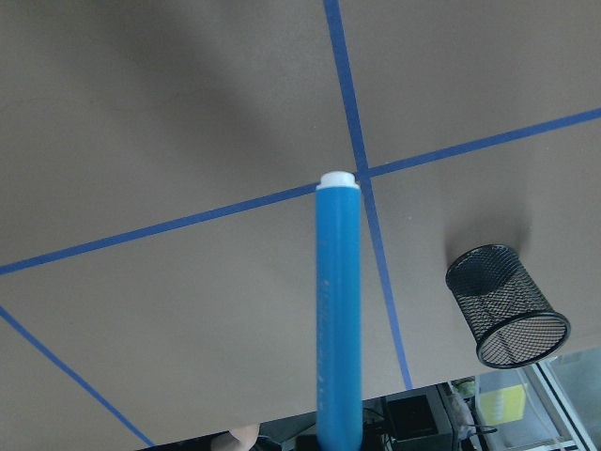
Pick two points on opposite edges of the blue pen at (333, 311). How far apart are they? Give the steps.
Real size: about 1.3 cm
Edge pixels: (317, 311), (360, 311)
Size in the image = 360 - 317 = 43 px
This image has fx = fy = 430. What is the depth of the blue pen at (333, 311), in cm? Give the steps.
Depth = focal length * real size / size in the image = 430 * 1.3 / 43 = 13.0 cm
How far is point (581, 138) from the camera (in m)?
0.389
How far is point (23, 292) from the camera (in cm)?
44.6
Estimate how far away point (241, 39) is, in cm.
30.7
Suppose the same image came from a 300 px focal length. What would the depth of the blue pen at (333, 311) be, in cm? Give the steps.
Depth = focal length * real size / size in the image = 300 * 1.3 / 43 = 9.1 cm
